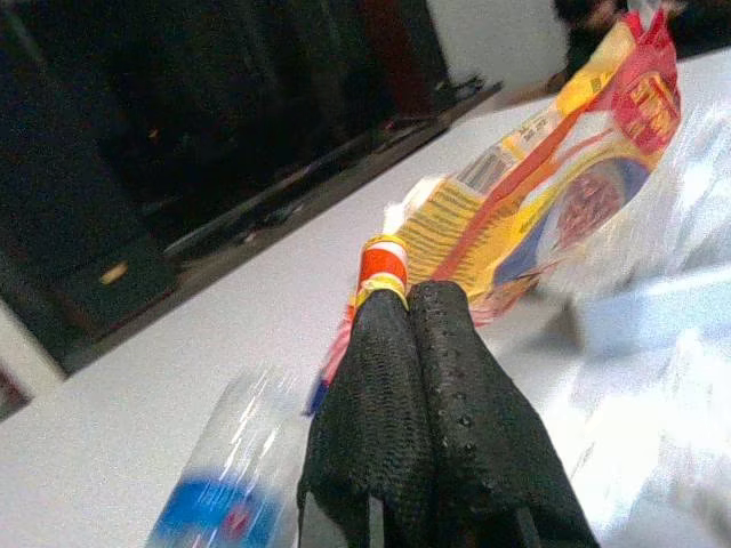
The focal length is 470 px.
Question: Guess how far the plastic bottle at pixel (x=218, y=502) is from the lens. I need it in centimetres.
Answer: Approximately 19.0 centimetres.

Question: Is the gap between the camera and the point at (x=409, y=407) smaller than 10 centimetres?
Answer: yes

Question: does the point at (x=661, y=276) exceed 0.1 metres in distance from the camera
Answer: yes

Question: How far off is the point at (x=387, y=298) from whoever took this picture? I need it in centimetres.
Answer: I'd say 8.6 centimetres.

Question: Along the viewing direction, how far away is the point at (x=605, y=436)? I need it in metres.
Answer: About 0.175 metres.

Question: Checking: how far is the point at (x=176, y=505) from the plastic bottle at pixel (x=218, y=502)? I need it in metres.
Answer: roughly 0.018 metres

